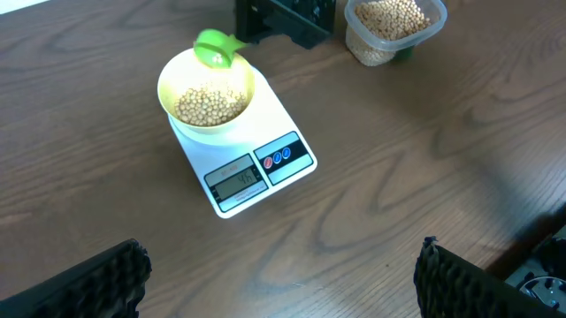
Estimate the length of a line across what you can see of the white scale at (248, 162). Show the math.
Real span ≈ 14.8 cm
Edges: (194, 170), (289, 117)
Apparent span = sqrt((289 - 194)^2 + (170 - 117)^2) = 109 px
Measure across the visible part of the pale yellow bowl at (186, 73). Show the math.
Real span ≈ 11.6 cm
Edges: (157, 86), (252, 97)
Apparent span = sqrt((252 - 157)^2 + (97 - 86)^2) = 96 px
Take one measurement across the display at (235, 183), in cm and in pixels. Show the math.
Real span ≈ 5.2 cm
Edges: (217, 193), (253, 174)
Apparent span = sqrt((253 - 217)^2 + (193 - 174)^2) = 41 px
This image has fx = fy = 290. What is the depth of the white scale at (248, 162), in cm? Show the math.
Depth = focal length * real span / apparent span = 290 * 14.8 / 109 = 39.4 cm
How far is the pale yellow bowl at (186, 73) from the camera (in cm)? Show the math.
Depth = focal length * real span / apparent span = 290 * 11.6 / 96 = 35.0 cm
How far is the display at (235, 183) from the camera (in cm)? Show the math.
Depth = focal length * real span / apparent span = 290 * 5.2 / 41 = 36.8 cm
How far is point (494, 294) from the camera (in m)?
0.063
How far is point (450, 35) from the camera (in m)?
0.537
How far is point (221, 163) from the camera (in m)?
0.374
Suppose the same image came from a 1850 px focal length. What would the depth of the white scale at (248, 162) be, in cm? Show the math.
Depth = focal length * real span / apparent span = 1850 * 14.8 / 109 = 251.2 cm
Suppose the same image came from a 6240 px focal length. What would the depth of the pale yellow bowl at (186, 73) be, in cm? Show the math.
Depth = focal length * real span / apparent span = 6240 * 11.6 / 96 = 754.0 cm
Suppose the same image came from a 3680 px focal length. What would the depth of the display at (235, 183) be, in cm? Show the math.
Depth = focal length * real span / apparent span = 3680 * 5.2 / 41 = 466.7 cm
